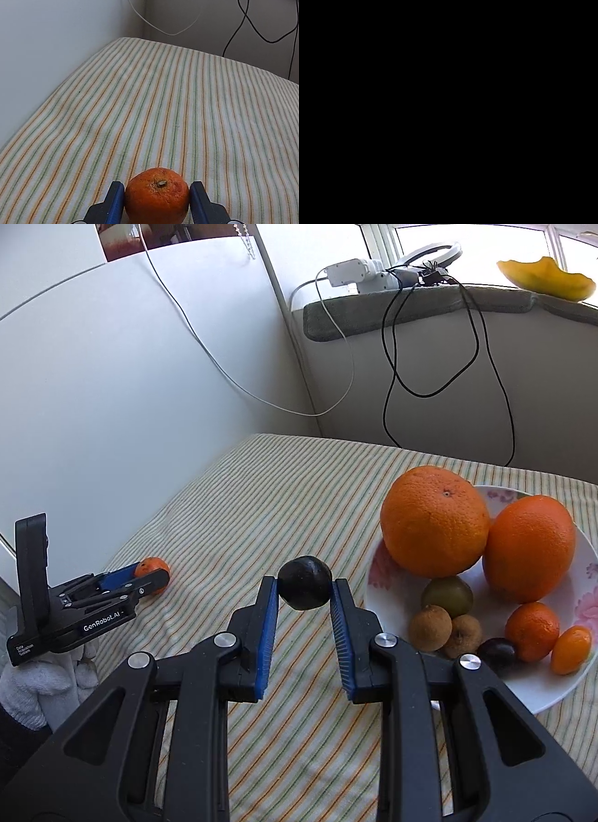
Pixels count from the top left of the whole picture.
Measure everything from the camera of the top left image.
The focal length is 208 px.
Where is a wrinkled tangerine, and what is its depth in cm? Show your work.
Pixel: (156, 203)
Opposite edges: (124, 200), (189, 200)
Apparent span = 189 - 124 = 65 px
True span ≈ 3.4 cm
Depth = focal length · true span / apparent span = 208 · 3.4 / 65 = 10.9 cm
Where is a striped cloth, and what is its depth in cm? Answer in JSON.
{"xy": [195, 98], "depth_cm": 22.0}
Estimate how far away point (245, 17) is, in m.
0.399
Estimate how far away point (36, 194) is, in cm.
11.8
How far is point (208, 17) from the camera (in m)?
0.426
